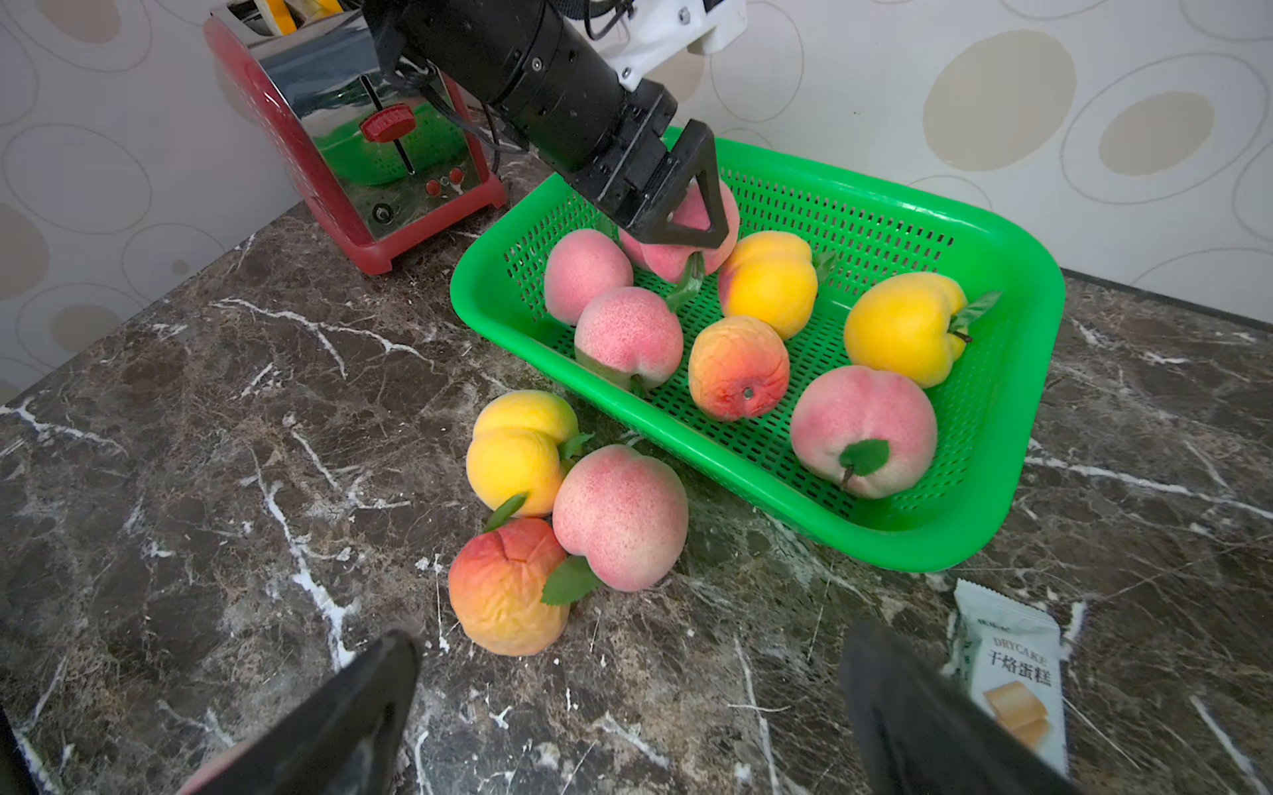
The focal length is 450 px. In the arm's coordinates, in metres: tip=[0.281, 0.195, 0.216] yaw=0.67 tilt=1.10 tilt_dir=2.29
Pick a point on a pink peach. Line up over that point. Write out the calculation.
Pink peach: at (620, 511)
Spot straight below the gripper: (665, 709)
Error right in the image ≈ -0.020 m
Error up in the image ≈ 0.081 m
Image right, in the arm's axes = (cos(yaw), sin(yaw)) = (cos(0.67), sin(0.67)) = (0.784, 0.621)
Image up, in the arm's axes = (-sin(yaw), cos(yaw)) = (-0.621, 0.784)
Move = error right × image right + error up × image up = -0.020 × (0.784, 0.621) + 0.081 × (-0.621, 0.784) = (-0.066, 0.051) m
Target = tip + move = (0.281, 0.195) + (-0.066, 0.051) = (0.215, 0.246) m
Length of the move = √((-0.066)² + 0.051²) = 0.083 m
Lined up before moving (within 0.02 m)? 0.083 ≥ 0.02, so no
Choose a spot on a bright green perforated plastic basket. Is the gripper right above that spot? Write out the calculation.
Bright green perforated plastic basket: at (890, 227)
Spot straight below the gripper: (665, 709)
Error right in the image ≈ 0.185 m
Error up in the image ≈ 0.287 m
Image right, in the arm's axes = (cos(yaw), sin(yaw)) = (cos(0.67), sin(0.67)) = (0.784, 0.621)
Image up, in the arm's axes = (-sin(yaw), cos(yaw)) = (-0.621, 0.784)
Move = error right × image right + error up × image up = 0.185 × (0.784, 0.621) + 0.287 × (-0.621, 0.784) = (-0.033, 0.340) m
Target = tip + move = (0.281, 0.195) + (-0.033, 0.340) = (0.248, 0.535) m
Length of the move = √((-0.033)² + 0.340²) = 0.342 m
Lined up (within 0.02 m)? 0.342 ≥ 0.02, so no
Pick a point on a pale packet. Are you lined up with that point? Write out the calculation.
Pale packet: at (1005, 633)
Spot straight below the gripper: (665, 709)
Error right in the image ≈ 0.193 m
Error up in the image ≈ 0.033 m
Image right, in the arm's axes = (cos(yaw), sin(yaw)) = (cos(0.67), sin(0.67)) = (0.784, 0.621)
Image up, in the arm's axes = (-sin(yaw), cos(yaw)) = (-0.621, 0.784)
Move = error right × image right + error up × image up = 0.193 × (0.784, 0.621) + 0.033 × (-0.621, 0.784) = (0.131, 0.146) m
Target = tip + move = (0.281, 0.195) + (0.131, 0.146) = (0.412, 0.341) m
Length of the move = √(0.131² + 0.146²) = 0.196 m
Lined up (within 0.02 m)? 0.196 ≥ 0.02, so no
